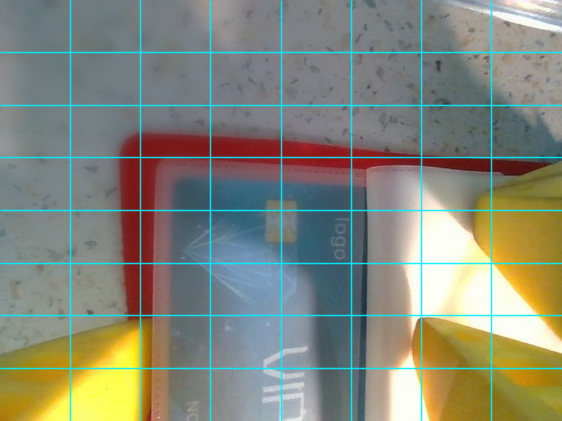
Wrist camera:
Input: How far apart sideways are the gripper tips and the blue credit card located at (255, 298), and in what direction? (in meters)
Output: left by 0.008
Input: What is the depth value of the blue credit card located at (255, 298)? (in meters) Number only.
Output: 0.092
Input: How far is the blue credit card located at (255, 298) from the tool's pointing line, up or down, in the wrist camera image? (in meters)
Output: up by 0.010
